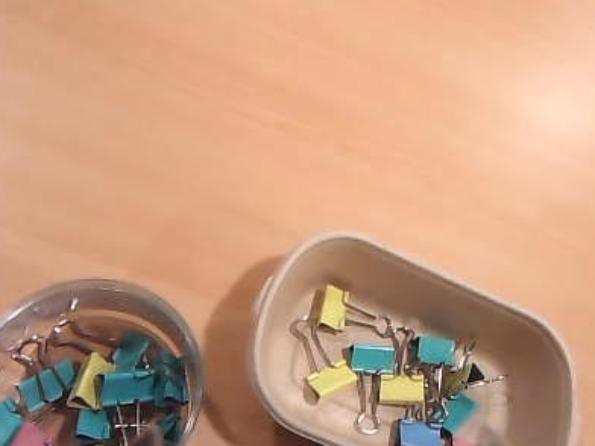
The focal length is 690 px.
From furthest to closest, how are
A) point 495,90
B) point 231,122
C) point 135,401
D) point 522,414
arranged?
point 495,90
point 231,122
point 522,414
point 135,401

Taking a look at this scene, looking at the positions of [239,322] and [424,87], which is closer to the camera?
[239,322]

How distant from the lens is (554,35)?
57.5 centimetres

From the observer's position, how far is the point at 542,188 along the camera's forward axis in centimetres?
50.5

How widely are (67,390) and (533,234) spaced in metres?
0.317

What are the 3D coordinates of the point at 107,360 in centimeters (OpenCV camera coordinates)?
(-9.5, 6.9, 37.0)

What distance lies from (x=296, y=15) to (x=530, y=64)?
20.1cm

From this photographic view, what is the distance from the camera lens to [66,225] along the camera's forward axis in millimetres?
412

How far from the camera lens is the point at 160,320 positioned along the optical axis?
0.359 m

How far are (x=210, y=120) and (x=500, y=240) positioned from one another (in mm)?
217

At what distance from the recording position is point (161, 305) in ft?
1.124

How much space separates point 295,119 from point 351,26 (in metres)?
0.102

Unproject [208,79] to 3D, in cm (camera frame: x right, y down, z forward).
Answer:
(-6.0, -9.7, 47.3)

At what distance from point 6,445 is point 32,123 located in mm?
185

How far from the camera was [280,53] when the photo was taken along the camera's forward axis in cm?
49.6

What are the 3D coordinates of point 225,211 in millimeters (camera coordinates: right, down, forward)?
(-44, -7, 437)

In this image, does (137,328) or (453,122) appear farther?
(453,122)

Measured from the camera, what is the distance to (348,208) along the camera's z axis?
18.07 inches

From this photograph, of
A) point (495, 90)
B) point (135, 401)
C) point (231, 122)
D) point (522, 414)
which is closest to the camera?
point (135, 401)

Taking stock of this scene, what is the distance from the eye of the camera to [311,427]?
1.140 feet

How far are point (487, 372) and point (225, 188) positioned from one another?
0.660ft

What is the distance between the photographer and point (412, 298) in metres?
0.416

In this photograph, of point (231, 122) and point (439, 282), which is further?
point (231, 122)
